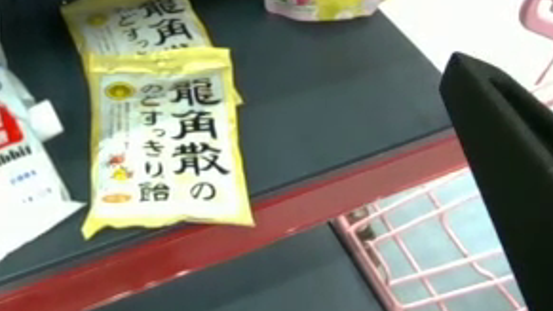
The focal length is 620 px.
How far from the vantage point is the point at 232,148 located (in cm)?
52.3

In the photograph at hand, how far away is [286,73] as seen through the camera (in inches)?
24.54

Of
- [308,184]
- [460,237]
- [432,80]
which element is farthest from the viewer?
[460,237]

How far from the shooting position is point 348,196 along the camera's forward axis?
22.67 inches

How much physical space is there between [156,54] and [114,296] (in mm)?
228

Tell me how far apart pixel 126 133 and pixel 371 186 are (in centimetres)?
22.3

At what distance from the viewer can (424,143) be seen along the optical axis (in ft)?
1.95

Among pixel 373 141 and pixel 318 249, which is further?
pixel 318 249

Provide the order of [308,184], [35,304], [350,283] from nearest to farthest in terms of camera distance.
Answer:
[35,304] < [308,184] < [350,283]

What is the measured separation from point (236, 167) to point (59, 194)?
144 millimetres

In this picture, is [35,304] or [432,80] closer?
[35,304]

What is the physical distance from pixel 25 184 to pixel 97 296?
0.10m

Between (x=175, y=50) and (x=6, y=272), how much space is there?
25.7 centimetres

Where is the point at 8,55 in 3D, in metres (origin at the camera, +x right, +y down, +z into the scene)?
(-0.266, -0.098, 0.583)

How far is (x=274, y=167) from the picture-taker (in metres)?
0.55

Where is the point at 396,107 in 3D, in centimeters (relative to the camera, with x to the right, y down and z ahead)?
(10.8, -4.6, 61.3)

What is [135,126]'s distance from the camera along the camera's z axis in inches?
20.51

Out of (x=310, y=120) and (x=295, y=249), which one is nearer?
(x=310, y=120)

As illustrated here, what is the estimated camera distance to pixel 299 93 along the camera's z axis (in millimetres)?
607

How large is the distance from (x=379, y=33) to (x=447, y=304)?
53.7 cm

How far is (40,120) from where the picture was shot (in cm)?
50.7

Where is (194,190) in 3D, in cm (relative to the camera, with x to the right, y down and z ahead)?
(-6.5, 2.8, 49.3)

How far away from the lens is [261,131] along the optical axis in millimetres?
570
